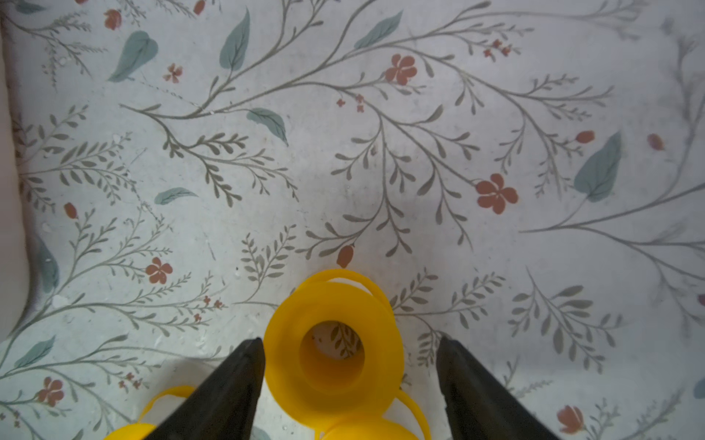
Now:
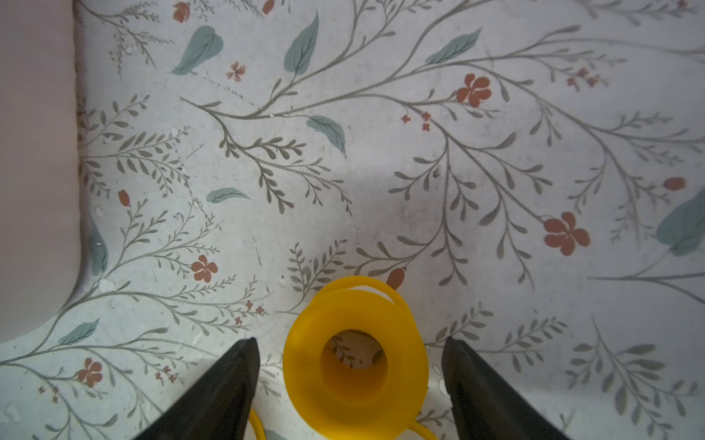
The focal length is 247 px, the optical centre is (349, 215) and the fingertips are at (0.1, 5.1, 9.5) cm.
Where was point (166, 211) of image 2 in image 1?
[115, 218]
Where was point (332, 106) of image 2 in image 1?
[269, 97]
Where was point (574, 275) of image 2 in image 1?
[507, 231]
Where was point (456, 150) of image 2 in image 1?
[390, 127]
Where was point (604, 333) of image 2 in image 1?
[538, 280]
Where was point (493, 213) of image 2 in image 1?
[429, 183]
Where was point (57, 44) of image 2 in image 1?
out of view
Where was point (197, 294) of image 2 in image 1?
[154, 297]
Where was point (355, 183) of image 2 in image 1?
[299, 169]
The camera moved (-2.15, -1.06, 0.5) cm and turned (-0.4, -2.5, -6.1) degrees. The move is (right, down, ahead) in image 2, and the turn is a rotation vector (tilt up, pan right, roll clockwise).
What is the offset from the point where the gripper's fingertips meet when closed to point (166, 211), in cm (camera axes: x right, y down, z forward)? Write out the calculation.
Same point in image 1: (115, 218)
Lens distortion: small
With the camera's turn undone = (115, 218) rotated by (0.4, 2.5, 6.1) degrees = (136, 193)
Parallax in x = 136 − 166 = -30 px
Pixels from centre = 136 − 349 = -213 px
Depth = (focal length × move right − pixels from centre × move ahead) ÷ parallax = (247 × (-2.15) − (-213) × 0.5) ÷ (-30) = (-531.05 − (-106.5)) ÷ (-30) = -424.55 ÷ (-30) = 14.2 cm
Right of the camera = (x − centre x) × depth ÷ focal length = (166 − 349) × 14.2 ÷ 247 = -10.5 cm
Down from the camera = (y − centre y) × depth ÷ focal length = (211 − 215) × 14.2 ÷ 247 = -0.2 cm
From the fingertips = (right, down, depth) − fingertips = (-10.5, -0.2, 14.2) − (0.1, 5.1, 9.5) = (-10.6, -5.3, 4.7) cm
Would the fingertips close on that exact spot? no
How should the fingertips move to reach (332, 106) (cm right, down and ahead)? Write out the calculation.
Same point in image 1: (269, 97)
Lens distortion: small
With the camera's turn undone = (269, 97) rotated by (0.4, 2.5, 6.1) degrees = (293, 89)
Parallax in x = 293 − 332 = -39 px
Pixels from centre = 293 − 349 = -56 px
Depth = (focal length × move right − pixels from centre × move ahead) ÷ parallax = (247 × (-2.15) − (-56) × 0.5) ÷ (-39) = (-531.05 − (-28)) ÷ (-39) = -503.05 ÷ (-39) = 12.9 cm
Right of the camera ≈ -0.9 cm
Down from the camera ≈ -5.3 cm
From the fingertips = (right, down, depth) − fingertips = (-0.9, -5.3, 12.9) − (0.1, 5.1, 9.5) = (-1.0, -10.4, 3.4) cm
Would the fingertips close on that exact spot? no
